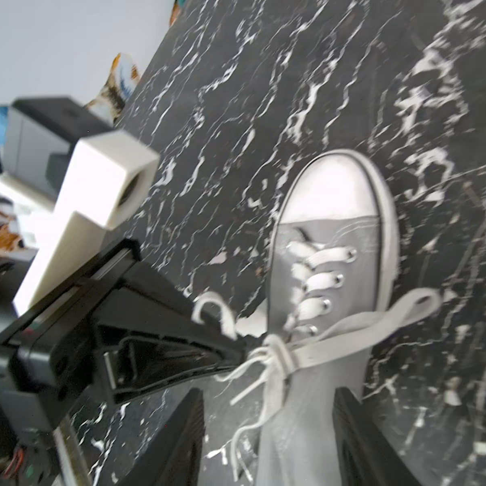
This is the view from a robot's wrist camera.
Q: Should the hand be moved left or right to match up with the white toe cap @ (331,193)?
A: right
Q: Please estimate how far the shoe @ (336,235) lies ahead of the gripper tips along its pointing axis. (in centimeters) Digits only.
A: 9.1
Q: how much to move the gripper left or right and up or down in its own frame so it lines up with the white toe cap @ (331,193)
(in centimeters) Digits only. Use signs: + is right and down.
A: (3.5, -3.6)
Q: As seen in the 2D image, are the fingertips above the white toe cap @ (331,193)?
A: no
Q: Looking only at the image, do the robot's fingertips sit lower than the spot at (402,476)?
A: no
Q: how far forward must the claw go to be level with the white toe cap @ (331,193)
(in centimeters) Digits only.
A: 11.5
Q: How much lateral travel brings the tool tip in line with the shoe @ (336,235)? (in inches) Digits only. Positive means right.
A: 1.4
